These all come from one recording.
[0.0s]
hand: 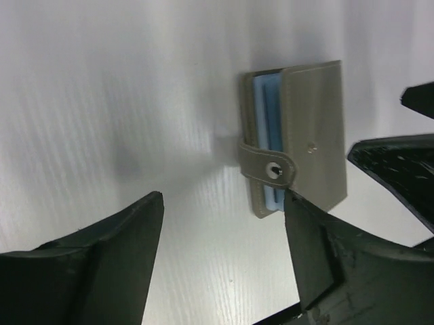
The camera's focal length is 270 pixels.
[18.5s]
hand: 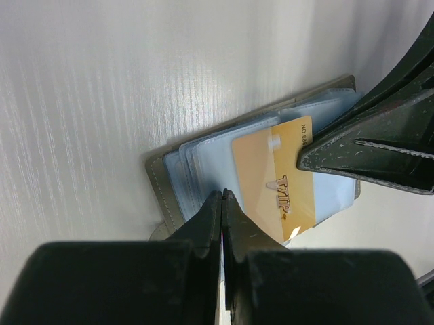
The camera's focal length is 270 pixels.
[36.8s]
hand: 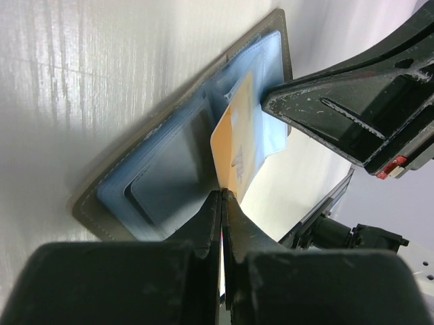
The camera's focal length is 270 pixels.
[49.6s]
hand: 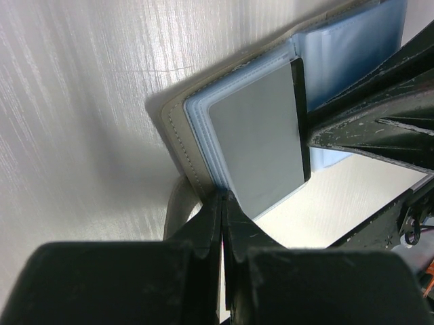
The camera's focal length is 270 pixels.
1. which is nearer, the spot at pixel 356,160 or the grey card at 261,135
the grey card at 261,135
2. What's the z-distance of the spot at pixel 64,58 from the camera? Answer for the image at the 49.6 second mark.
around 8.7 cm
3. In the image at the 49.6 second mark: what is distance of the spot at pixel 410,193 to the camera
around 37.2 cm
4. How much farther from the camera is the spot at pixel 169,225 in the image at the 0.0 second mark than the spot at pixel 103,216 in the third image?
6.2 cm
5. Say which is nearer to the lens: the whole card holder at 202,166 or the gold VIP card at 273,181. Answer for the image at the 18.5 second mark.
the whole card holder
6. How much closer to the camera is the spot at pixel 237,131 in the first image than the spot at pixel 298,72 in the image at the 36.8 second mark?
3.8 cm
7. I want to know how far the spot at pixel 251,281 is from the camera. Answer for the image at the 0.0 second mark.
around 21.2 cm
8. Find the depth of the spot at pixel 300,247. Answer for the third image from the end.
around 3.3 cm
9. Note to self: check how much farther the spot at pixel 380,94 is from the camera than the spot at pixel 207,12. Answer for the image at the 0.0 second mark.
around 7.4 cm
